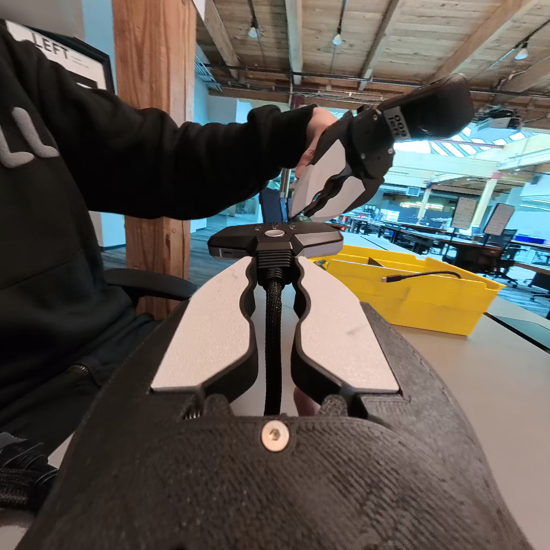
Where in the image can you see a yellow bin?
(416,293)

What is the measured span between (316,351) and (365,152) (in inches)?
9.93

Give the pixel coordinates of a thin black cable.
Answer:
(394, 278)

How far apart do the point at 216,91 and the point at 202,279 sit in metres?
4.541

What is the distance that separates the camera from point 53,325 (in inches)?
10.05

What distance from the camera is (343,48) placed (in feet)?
12.399

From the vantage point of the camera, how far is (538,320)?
0.545 metres

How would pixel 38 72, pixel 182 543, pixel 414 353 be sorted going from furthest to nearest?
pixel 38 72 → pixel 414 353 → pixel 182 543

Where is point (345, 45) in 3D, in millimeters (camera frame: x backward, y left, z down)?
(-3709, -1140, -3690)

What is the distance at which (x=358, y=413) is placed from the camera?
62 mm

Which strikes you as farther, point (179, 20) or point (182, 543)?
point (179, 20)

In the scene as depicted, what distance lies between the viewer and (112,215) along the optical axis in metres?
2.944

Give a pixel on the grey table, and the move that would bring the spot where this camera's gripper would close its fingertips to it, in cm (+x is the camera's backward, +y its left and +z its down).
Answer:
(476, 387), offset (-13.3, -24.1, 14.3)

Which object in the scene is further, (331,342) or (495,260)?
(495,260)

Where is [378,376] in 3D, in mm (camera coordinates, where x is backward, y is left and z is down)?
(-66, -30, 29)

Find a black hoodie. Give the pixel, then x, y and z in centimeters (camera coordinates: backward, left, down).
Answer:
(89, 178), at (-34.7, 27.9, -14.5)

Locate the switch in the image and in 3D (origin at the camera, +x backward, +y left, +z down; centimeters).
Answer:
(275, 241), at (-15.6, 0.0, -2.3)

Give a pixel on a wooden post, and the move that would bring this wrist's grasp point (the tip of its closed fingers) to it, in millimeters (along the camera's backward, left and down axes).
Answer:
(153, 69), offset (-535, 356, -598)

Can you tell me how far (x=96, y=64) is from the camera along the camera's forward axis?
594mm

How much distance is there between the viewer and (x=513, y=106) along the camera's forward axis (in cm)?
421.7

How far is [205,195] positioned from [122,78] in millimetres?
661

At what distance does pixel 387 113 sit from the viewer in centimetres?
24.3

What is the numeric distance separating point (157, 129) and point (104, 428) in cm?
41.6
